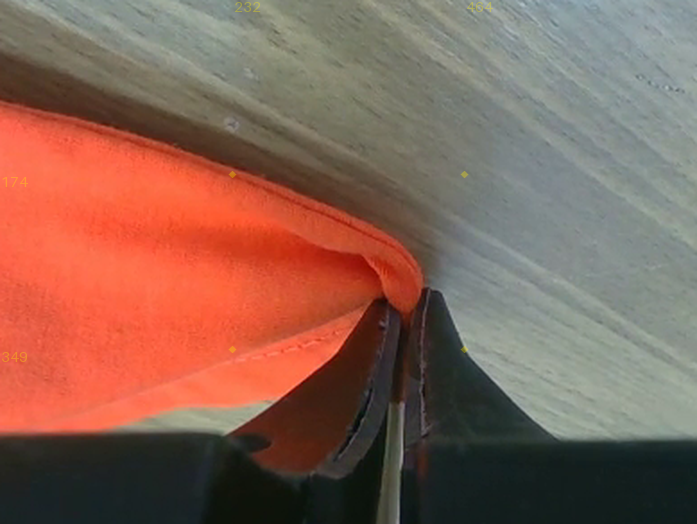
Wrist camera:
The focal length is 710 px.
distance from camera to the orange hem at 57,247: 13.7 cm
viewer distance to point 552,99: 12.4 cm
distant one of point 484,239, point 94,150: Point 484,239
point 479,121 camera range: 12.7 cm
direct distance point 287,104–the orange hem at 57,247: 5.0 cm
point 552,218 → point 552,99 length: 2.8 cm
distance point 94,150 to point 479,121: 6.7 cm
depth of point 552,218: 14.2 cm
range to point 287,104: 12.6 cm
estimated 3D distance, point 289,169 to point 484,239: 4.3 cm
